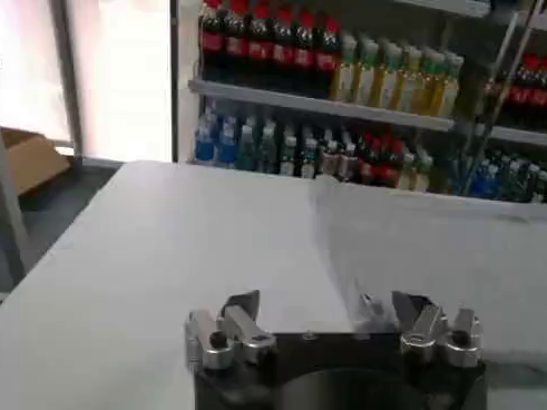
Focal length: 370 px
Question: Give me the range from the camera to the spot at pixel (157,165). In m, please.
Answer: Somewhere near 0.48 m.

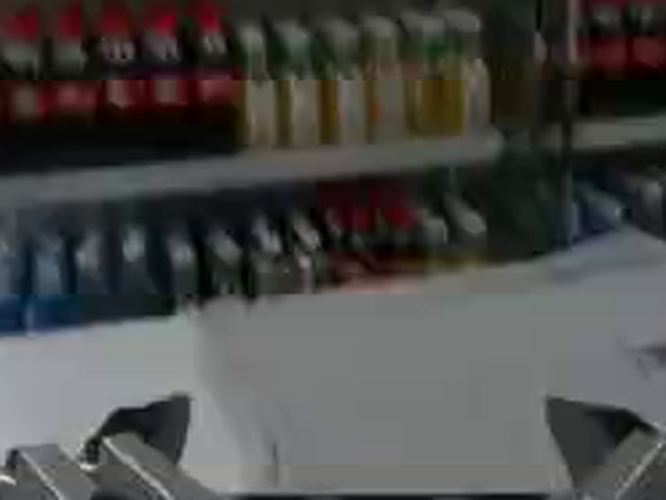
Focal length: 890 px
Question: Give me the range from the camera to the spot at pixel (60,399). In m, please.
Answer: Somewhere near 0.50 m.

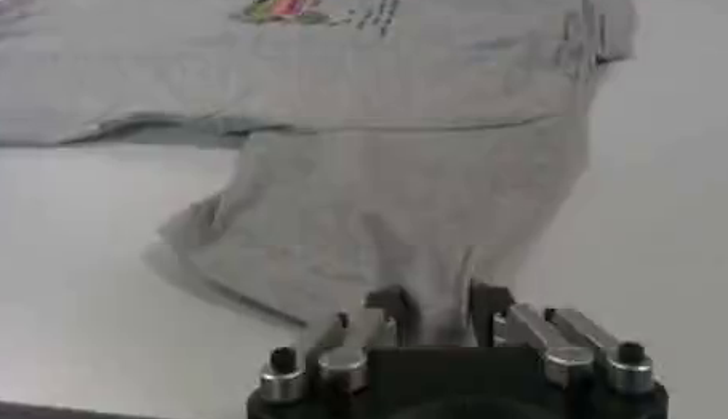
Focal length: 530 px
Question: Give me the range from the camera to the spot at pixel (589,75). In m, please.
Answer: Somewhere near 0.33 m.

